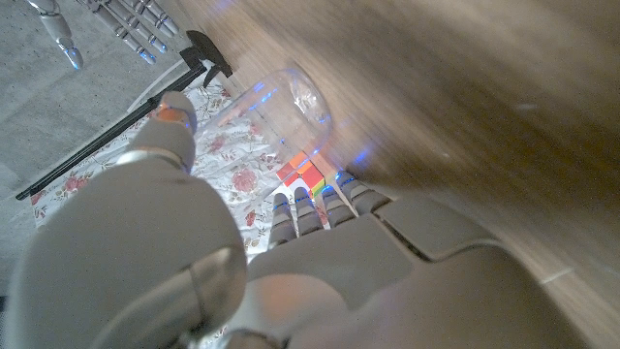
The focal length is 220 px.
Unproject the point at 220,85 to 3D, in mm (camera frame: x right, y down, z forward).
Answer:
(-336, -342, 860)

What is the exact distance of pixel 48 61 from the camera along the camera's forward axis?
678mm

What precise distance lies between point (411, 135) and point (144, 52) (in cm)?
47.0

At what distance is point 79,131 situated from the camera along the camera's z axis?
859 mm

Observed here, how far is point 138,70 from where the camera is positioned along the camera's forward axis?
82.7 cm

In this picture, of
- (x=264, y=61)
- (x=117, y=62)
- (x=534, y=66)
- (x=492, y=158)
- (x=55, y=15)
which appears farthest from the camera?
(x=117, y=62)

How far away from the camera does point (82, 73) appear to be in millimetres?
742

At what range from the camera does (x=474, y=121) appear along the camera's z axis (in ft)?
0.212

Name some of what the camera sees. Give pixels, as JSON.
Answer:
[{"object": "clear bottle", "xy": [276, 107]}]

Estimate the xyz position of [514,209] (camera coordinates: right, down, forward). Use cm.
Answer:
(7.0, 0.9, 7.3)

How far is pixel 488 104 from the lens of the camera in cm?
5.8

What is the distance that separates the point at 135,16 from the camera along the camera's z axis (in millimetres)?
345

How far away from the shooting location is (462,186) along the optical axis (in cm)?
8.6

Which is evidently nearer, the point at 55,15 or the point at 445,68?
the point at 445,68

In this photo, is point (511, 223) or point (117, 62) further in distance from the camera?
point (117, 62)

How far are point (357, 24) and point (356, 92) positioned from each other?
3.2 centimetres

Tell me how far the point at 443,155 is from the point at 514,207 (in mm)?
27

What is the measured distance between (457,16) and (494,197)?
0.057 metres
